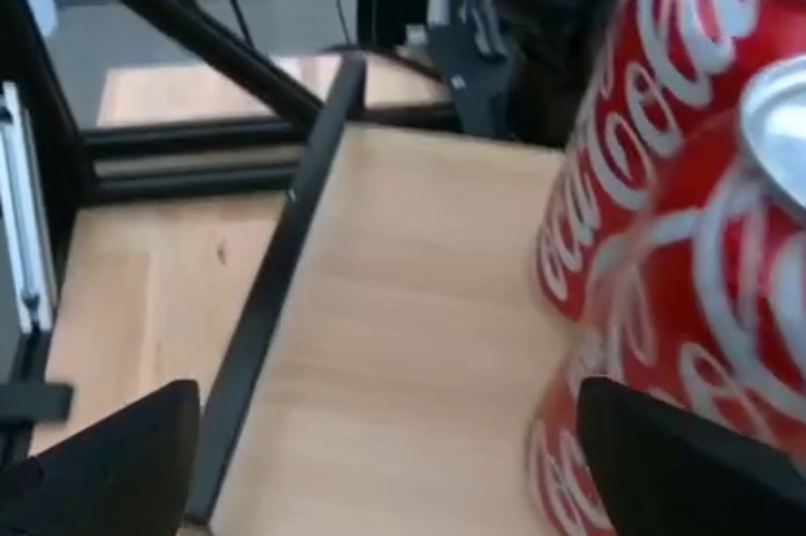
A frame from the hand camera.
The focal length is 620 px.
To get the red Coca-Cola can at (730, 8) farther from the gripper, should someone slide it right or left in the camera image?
right
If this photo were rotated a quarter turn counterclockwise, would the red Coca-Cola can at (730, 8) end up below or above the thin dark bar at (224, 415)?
above
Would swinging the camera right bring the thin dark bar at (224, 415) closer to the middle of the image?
no
